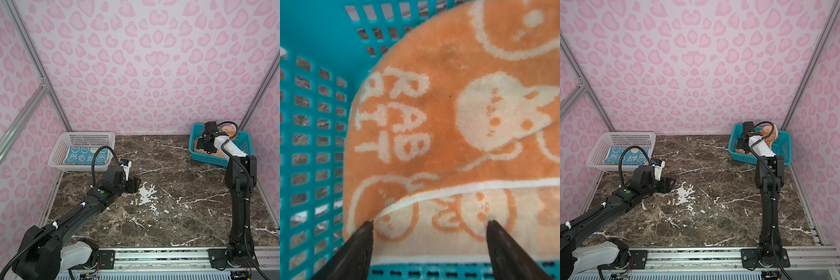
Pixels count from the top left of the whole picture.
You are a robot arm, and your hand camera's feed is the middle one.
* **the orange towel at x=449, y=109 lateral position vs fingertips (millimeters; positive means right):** 14
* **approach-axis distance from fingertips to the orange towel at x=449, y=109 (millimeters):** 34
